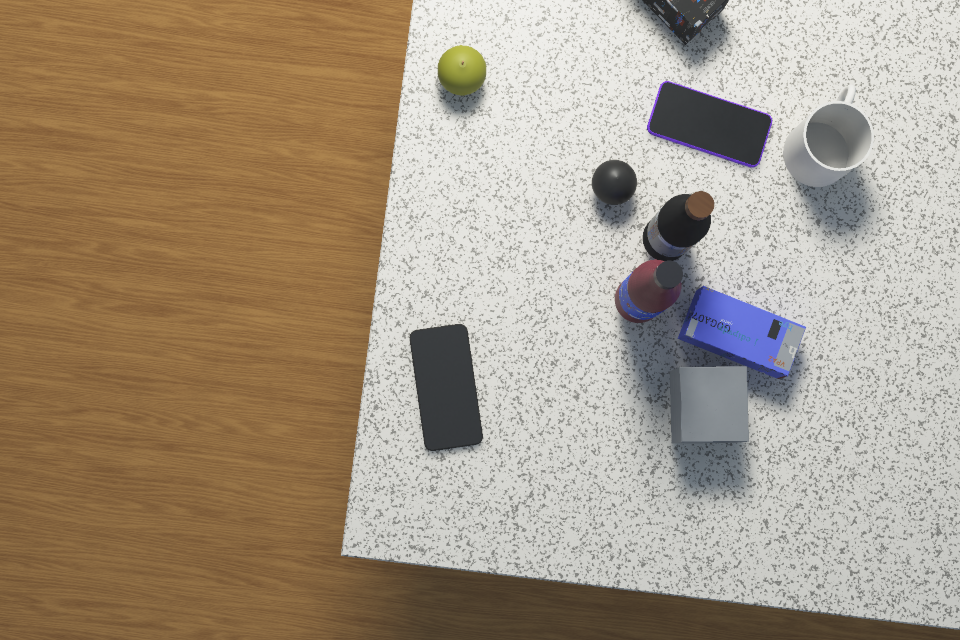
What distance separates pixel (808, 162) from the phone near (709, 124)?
14 cm
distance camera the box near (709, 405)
174 cm
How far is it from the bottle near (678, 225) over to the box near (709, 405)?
23 cm
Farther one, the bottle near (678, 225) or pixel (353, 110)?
pixel (353, 110)
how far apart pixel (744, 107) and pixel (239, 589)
119 cm
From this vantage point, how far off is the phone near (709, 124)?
184 cm
